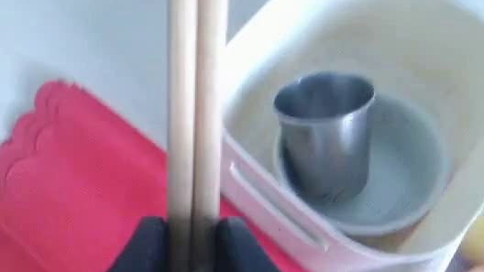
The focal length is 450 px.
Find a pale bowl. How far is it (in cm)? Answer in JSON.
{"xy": [412, 190], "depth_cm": 36.7}
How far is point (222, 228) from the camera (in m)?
0.108
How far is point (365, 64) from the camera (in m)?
0.463
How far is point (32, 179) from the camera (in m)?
0.405
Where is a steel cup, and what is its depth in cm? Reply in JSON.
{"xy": [327, 137], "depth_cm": 33.3}
